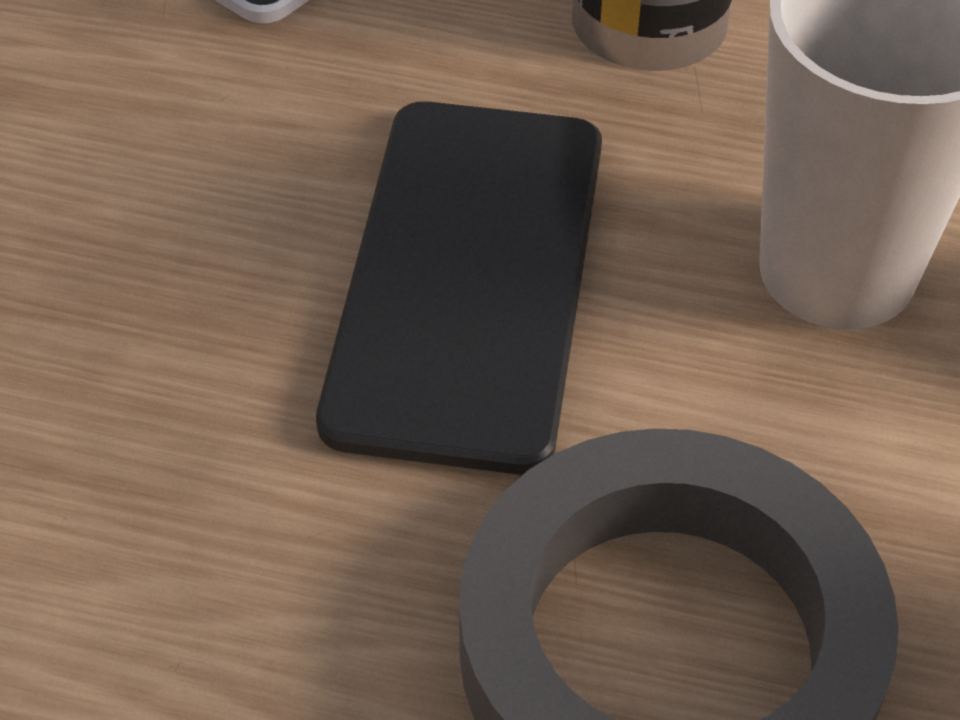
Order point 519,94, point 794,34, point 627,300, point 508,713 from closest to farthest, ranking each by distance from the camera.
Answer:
point 508,713, point 794,34, point 627,300, point 519,94

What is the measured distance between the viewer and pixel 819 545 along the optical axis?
0.47m

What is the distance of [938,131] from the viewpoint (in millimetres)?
471

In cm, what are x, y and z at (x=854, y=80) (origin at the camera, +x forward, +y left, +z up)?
(53.7, -11.4, 8.5)

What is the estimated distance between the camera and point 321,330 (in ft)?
1.79

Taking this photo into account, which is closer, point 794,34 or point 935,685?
point 935,685

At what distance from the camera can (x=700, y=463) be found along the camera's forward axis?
0.48m

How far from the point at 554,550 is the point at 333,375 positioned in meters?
0.09

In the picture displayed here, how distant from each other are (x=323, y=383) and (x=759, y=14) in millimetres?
228

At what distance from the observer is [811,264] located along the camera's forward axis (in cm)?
52.7

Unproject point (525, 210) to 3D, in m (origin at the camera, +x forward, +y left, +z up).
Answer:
(0.567, -0.015, 0.048)

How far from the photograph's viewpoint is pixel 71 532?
49.7cm

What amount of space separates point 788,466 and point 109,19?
0.31 meters

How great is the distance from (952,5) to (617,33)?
0.14m

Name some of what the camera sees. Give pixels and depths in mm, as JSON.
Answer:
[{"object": "phone", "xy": [464, 290], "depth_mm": 545}]

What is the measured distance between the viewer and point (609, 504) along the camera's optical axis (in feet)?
1.58

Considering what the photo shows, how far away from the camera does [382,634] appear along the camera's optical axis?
47.7 cm

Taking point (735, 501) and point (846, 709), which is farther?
point (735, 501)
